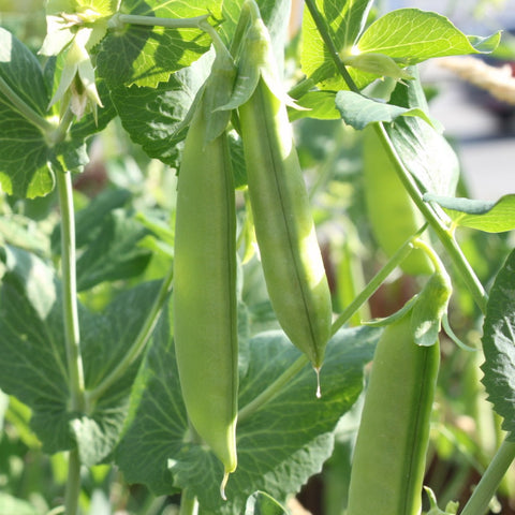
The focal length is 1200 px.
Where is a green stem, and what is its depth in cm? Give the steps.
Position in the image: (70, 291)
Endpoints: (63, 173), (78, 411)
Apparent size = sqrt((78 - 63)^2 + (411 - 173)^2) = 238 px
Physical size: about 5.5 cm
Distance from the camera = focal length * physical size / apparent size = 1200 * 5.5 / 238 = 27.7 cm
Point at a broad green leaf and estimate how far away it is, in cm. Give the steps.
Position in the image: (420, 38)
Endpoints: (363, 34), (498, 41)
Apparent size = sqrt((498 - 363)^2 + (41 - 34)^2) = 135 px
Physical size: about 2.6 cm
Distance from the camera = focal length * physical size / apparent size = 1200 * 2.6 / 135 = 23.1 cm
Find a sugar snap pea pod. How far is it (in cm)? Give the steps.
Position in the image: (208, 273)
Endpoints: (218, 57), (224, 482)
Apparent size = sqrt((224 - 218)^2 + (482 - 57)^2) = 425 px
Physical size: about 7.7 cm
Distance from the camera = focal length * physical size / apparent size = 1200 * 7.7 / 425 = 21.7 cm
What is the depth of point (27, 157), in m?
0.273
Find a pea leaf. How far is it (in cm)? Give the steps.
Position in the image: (259, 433)
Endpoints: (117, 461), (359, 384)
Apparent size = sqrt((359 - 117)^2 + (461 - 384)^2) = 254 px
Physical size: about 6.0 cm
Distance from the camera = focal length * physical size / apparent size = 1200 * 6.0 / 254 = 28.3 cm
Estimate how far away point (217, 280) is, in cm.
21.8
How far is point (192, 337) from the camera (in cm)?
22.0
